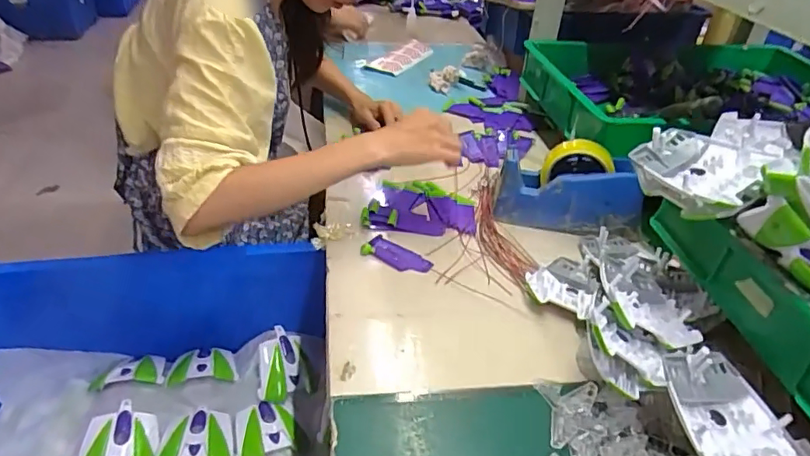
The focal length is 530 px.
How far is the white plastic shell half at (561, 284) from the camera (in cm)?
65.1
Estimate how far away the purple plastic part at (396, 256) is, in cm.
68.8
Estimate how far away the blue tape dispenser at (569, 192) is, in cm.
74.3
